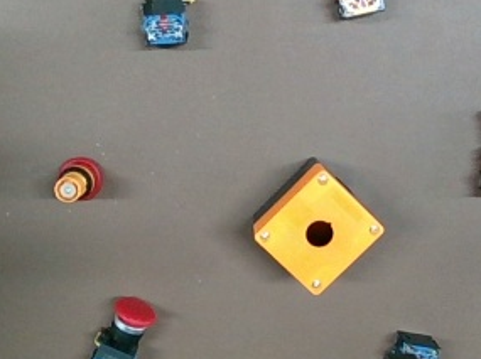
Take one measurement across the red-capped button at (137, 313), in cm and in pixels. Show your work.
Real size: about 3.8 cm
Edge pixels: (115, 302), (154, 322)
Apparent size = sqrt((154 - 115)^2 + (322 - 302)^2) = 44 px
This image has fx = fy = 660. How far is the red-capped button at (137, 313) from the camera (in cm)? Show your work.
Distance = focal length * real size / apparent size = 660 * 3.8 / 44 = 57.0 cm
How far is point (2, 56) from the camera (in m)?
0.549
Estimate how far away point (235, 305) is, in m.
0.589
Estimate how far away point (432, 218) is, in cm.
57.9
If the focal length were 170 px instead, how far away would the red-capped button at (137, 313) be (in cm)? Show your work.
Distance = focal length * real size / apparent size = 170 * 3.8 / 44 = 14.7 cm
